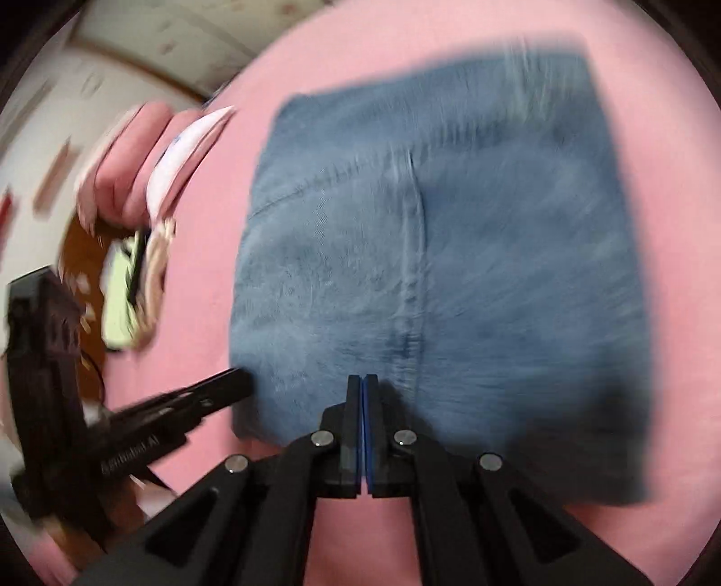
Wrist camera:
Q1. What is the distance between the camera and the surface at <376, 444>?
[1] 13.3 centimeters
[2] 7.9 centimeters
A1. 2

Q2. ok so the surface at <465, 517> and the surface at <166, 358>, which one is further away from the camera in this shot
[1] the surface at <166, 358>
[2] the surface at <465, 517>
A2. 1

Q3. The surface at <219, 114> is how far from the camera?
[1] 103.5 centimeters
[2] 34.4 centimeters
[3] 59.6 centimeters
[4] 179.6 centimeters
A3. 3

